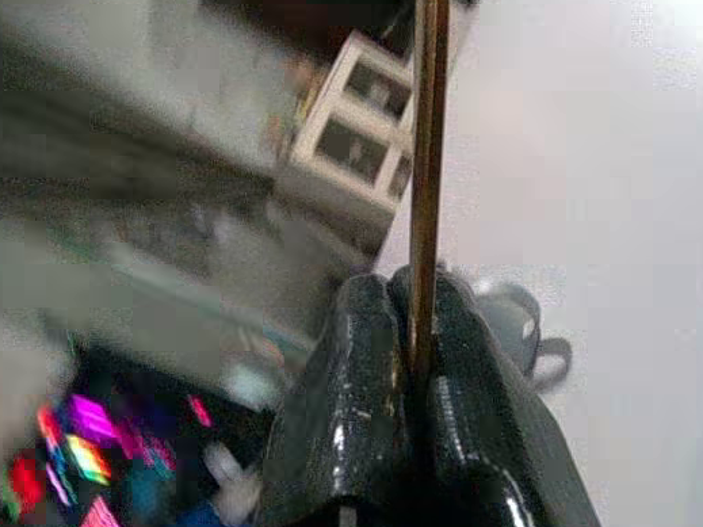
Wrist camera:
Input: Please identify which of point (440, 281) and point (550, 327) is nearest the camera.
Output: point (440, 281)
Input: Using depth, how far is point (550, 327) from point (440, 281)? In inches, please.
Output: 12.5
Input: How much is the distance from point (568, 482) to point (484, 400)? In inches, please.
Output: 0.5
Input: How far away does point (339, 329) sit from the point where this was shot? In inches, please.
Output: 2.9
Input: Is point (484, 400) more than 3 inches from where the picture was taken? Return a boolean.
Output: false
